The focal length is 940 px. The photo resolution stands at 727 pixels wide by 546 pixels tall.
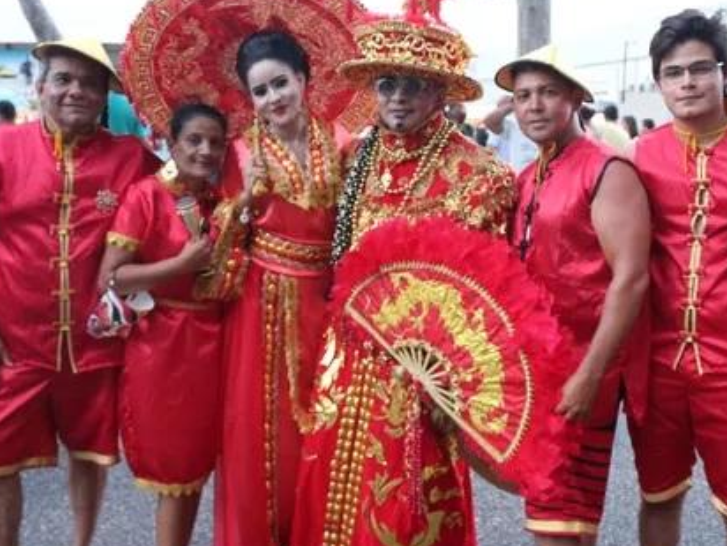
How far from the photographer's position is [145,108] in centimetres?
306

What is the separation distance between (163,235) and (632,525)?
235cm

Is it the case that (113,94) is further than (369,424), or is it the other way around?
(113,94)

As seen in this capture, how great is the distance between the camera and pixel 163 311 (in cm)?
291

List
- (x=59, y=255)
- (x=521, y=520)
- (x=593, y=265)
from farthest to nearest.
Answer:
(x=521, y=520) → (x=59, y=255) → (x=593, y=265)

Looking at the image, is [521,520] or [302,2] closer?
[302,2]

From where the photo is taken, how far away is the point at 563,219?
256 cm

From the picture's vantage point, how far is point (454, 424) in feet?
8.69

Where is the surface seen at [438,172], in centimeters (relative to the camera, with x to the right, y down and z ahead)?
(22, -29, 273)

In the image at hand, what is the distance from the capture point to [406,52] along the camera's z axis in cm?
267

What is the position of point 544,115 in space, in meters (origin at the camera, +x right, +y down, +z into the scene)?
(0.51, -0.45, 2.64)

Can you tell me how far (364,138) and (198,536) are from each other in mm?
1874

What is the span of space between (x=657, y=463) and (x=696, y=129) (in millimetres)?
989

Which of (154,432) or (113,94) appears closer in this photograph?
(154,432)

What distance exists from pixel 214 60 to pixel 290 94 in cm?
41

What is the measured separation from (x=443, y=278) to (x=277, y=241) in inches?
23.3

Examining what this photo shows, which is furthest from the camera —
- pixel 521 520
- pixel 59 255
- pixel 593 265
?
pixel 521 520

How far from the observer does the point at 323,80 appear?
3.18 metres

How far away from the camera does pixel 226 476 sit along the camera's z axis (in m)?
2.90

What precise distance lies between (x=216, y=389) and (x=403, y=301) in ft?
2.36

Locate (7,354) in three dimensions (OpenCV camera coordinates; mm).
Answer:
(-1157, 264, 3069)

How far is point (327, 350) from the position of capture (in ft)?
9.28

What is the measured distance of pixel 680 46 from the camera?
2.61m
